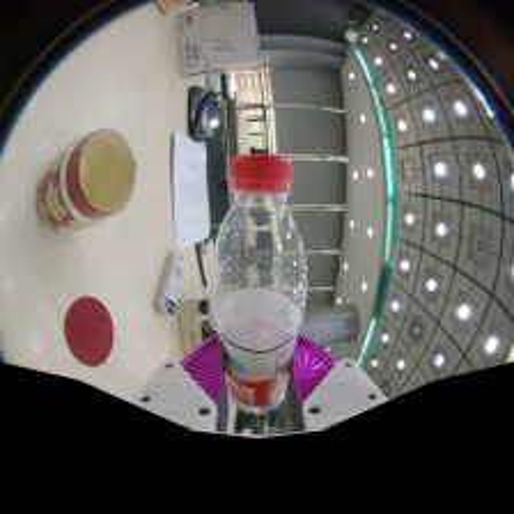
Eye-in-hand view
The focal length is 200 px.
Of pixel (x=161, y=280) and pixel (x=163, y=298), pixel (x=161, y=280) is lower.
